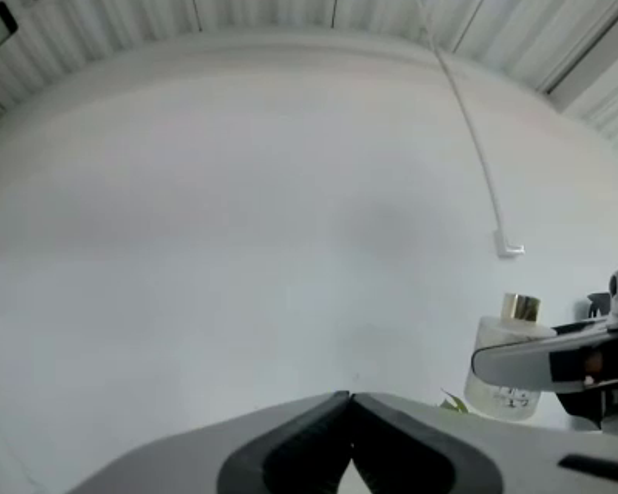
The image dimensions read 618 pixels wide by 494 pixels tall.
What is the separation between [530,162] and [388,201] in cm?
80.6

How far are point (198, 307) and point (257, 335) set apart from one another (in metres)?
0.167

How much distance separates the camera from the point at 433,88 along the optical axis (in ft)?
2.936

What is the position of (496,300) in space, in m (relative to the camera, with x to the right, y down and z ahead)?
(0.557, 0.146, 0.543)

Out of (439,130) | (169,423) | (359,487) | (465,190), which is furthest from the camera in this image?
(439,130)

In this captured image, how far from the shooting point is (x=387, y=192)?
67.3 centimetres

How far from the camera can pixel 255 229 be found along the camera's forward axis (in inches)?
24.92

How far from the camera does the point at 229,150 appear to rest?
28.94 inches

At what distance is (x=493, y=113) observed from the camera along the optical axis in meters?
0.868

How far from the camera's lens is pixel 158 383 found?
0.492 m

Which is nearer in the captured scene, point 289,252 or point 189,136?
point 289,252

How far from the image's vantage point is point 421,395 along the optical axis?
45.9 cm

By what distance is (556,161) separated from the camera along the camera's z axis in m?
0.791

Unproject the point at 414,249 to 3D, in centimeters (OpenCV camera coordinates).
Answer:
(29.2, 0.1, 60.6)

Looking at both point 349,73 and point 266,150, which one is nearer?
point 266,150

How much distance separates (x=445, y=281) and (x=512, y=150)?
0.775m

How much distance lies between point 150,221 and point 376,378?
761mm

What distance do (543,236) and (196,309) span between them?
3.881ft

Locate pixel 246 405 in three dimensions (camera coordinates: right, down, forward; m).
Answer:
(-0.161, 0.363, 0.472)

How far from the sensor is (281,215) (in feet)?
2.121

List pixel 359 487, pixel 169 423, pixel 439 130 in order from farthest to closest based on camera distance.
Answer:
pixel 439 130 → pixel 169 423 → pixel 359 487

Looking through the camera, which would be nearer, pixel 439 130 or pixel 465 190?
pixel 465 190

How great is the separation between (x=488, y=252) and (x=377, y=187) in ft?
1.346
